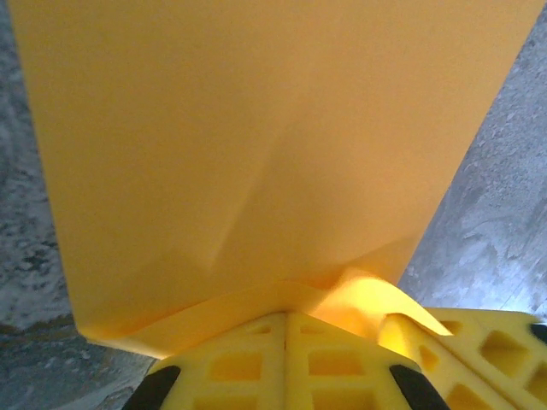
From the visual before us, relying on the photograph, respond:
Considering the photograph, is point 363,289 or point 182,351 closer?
point 182,351

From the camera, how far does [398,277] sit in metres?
0.120

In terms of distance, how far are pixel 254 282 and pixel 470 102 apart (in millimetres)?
73

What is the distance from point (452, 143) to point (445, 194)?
0.022 meters

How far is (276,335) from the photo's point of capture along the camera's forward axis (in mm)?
75

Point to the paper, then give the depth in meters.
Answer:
(256, 154), 0.058 meters

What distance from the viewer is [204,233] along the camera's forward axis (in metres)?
0.061

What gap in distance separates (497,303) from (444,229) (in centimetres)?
21.4

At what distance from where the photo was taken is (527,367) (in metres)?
0.078

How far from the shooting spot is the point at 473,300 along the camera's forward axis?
0.221 meters

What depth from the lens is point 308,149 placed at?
6.5cm

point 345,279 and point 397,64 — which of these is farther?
point 345,279

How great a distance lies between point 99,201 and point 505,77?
0.104m

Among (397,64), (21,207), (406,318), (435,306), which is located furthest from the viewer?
(435,306)

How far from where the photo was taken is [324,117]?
62mm

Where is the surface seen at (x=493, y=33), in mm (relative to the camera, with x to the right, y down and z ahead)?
(51, -40, 78)

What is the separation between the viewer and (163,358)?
7.1 cm

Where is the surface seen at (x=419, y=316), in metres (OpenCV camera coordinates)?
(0.037, 0.029, 0.086)
